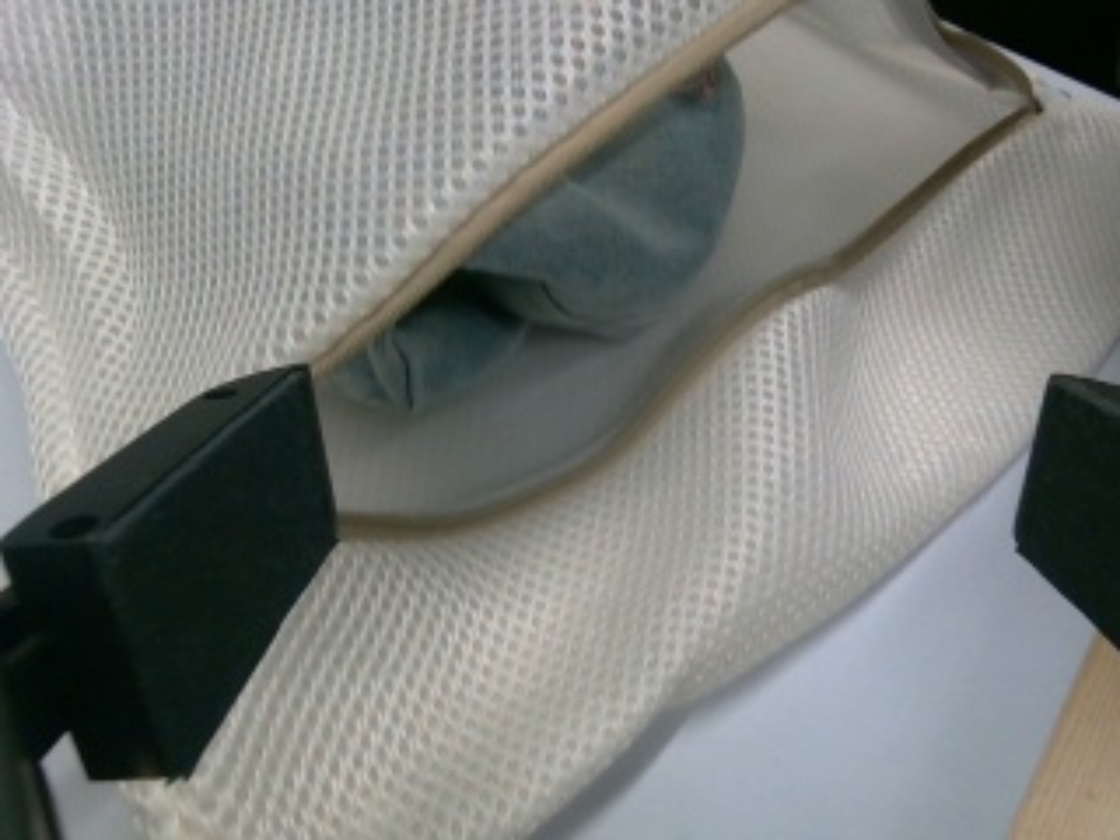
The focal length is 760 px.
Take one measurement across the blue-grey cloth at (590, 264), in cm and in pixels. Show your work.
Actual span ≈ 11.4 cm
Edges: (411, 412), (741, 140)
Span in pixels = √((741 - 411)² + (412 - 140)²) = 428 px
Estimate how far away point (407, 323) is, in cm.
17.0
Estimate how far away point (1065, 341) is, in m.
0.25
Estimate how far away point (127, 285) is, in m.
0.17
